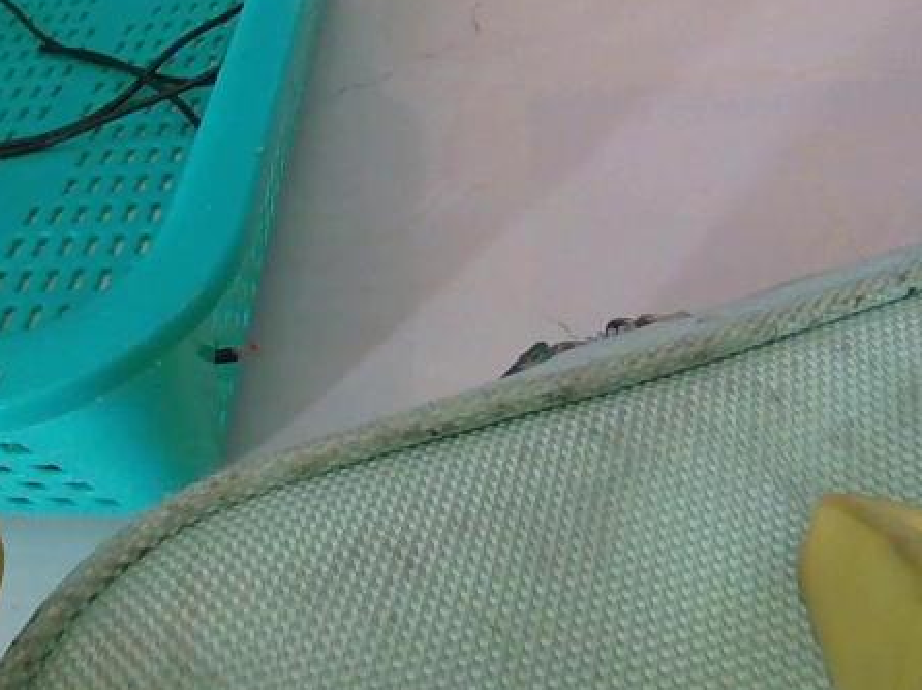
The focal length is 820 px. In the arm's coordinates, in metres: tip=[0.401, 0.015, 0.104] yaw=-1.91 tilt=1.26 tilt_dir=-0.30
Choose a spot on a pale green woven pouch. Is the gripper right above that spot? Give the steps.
Pale green woven pouch: pixel (550, 554)
Going straight down, the gripper lands at: (403, 551)
Gap right in the image ≈ 0.017 m
Gap up in the image ≈ -0.001 m
Image right, in the arm's axes = (cos(yaw), sin(yaw)) = (cos(-1.91), sin(-1.91)) = (-0.333, -0.943)
Image up, in the arm's axes = (-sin(yaw), cos(yaw)) = (0.943, -0.333)
Move = gap right * image right + gap up * image up = 0.017 * (-0.333, -0.943) + (-0.001) * (0.943, -0.333) = (-0.007, -0.016) m
Target = tip + move = (0.401, 0.015) + (-0.007, -0.016) = (0.394, -0.001) m
Length of the move = sqrt((-0.007)^2 + (-0.016)^2) = 0.017 m
Lined up (within 0.02 m)? 0.017 < 0.02, so yes
